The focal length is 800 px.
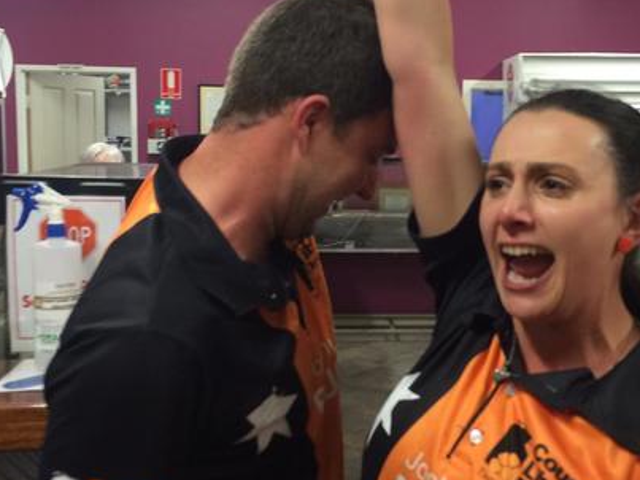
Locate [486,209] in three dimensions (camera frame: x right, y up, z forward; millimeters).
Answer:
(240, 44, 1136)

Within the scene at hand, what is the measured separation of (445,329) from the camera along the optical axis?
1.28 metres

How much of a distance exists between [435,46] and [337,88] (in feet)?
0.62

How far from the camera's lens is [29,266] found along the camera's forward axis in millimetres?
1669

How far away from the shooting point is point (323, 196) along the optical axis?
1141 millimetres

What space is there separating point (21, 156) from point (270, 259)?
6.64m

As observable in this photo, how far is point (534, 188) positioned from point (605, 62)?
18.8ft

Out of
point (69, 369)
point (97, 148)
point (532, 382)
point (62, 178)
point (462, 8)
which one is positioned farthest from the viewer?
point (462, 8)

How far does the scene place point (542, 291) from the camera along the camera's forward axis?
1.07m

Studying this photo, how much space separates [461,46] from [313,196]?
617 centimetres

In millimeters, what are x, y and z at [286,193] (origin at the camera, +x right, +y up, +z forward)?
(-45, 65, 1115)

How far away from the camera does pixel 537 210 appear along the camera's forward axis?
1.05m

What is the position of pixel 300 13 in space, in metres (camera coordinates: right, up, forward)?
(-0.03, 0.31, 1.10)

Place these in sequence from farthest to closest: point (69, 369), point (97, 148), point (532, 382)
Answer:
point (97, 148), point (532, 382), point (69, 369)

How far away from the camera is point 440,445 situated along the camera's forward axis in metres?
1.13

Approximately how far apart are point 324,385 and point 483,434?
0.30 m

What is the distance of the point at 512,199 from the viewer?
1.07 metres

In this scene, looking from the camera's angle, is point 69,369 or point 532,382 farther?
point 532,382

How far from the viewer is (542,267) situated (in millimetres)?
1088

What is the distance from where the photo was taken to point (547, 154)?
1.06m

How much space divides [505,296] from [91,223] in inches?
35.9

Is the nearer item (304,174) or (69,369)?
(69,369)

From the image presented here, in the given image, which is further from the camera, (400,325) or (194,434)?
(400,325)
